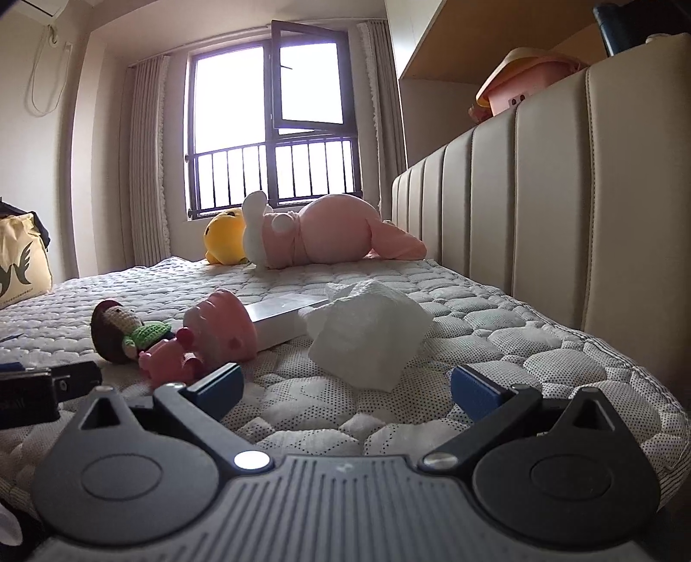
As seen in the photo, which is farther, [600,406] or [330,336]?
[330,336]

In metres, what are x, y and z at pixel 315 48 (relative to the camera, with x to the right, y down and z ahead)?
(-0.238, -1.941, 2.046)

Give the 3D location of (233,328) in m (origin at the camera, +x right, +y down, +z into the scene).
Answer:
(-0.100, 0.034, 0.276)

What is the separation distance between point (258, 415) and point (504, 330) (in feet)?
0.858

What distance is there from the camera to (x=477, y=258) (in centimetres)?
62.6

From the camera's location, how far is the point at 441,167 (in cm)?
80.8

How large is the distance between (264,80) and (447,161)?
208.2 centimetres

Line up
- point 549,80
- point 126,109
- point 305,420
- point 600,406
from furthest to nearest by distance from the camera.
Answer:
point 126,109
point 549,80
point 305,420
point 600,406

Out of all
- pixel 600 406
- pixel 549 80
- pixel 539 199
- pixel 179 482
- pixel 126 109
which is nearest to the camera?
pixel 179 482

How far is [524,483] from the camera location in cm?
4.3

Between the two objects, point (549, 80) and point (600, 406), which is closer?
point (600, 406)

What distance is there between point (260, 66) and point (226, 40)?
40.1 cm

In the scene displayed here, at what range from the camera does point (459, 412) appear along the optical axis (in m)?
0.193

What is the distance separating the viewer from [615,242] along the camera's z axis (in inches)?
10.02

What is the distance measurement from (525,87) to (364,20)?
2183 mm

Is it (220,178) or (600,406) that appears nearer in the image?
(600,406)

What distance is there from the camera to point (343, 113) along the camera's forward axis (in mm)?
2180

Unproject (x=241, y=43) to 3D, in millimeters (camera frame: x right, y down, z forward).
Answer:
(-870, -2060, 2008)

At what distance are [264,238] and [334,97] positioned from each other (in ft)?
6.088

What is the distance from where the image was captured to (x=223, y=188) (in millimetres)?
2298

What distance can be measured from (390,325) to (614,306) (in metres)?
0.258

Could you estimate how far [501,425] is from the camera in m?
0.067

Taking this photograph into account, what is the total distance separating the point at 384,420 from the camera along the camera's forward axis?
20.0 centimetres
